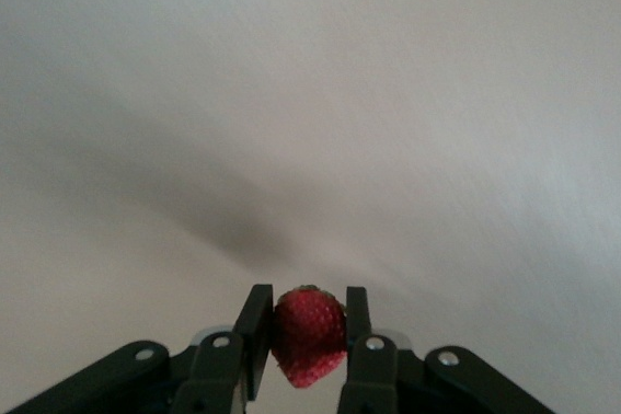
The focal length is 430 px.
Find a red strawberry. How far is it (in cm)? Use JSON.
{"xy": [307, 343], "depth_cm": 14.3}
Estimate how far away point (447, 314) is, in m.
0.224
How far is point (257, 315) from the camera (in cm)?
13.7
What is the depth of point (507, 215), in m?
0.215
